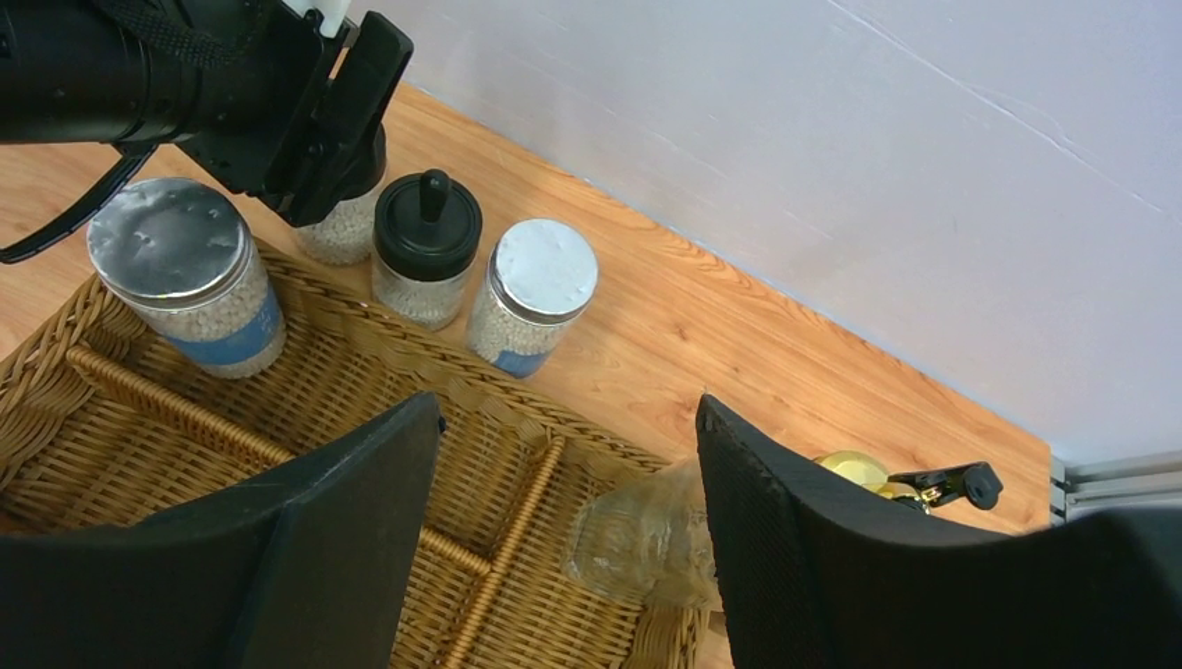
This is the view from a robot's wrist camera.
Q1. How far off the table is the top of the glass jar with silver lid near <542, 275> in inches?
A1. 5.9 in.

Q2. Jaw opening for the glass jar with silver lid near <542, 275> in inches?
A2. 2.0 in.

